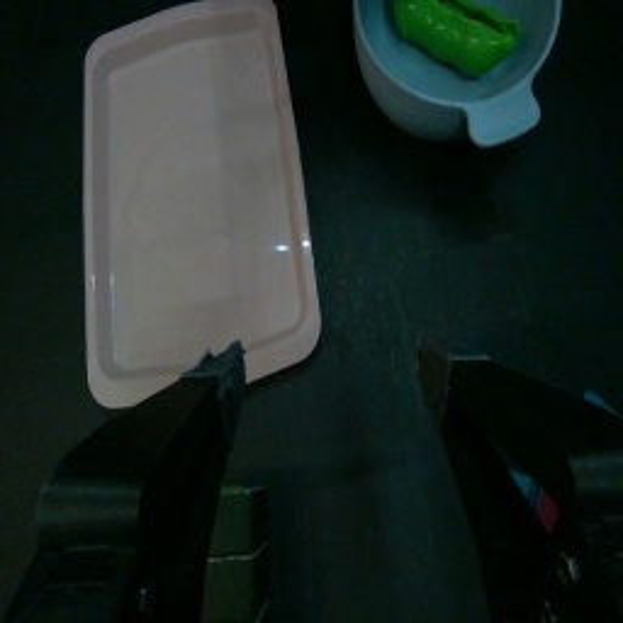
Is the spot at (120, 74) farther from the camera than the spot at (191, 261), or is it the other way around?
spot at (120, 74)
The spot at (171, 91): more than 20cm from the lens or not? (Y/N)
Y
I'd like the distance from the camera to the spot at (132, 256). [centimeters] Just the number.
25.4
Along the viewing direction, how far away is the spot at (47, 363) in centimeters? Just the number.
24.1
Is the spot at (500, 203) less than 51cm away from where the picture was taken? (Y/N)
Y
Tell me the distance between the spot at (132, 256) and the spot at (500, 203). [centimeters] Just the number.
24.6
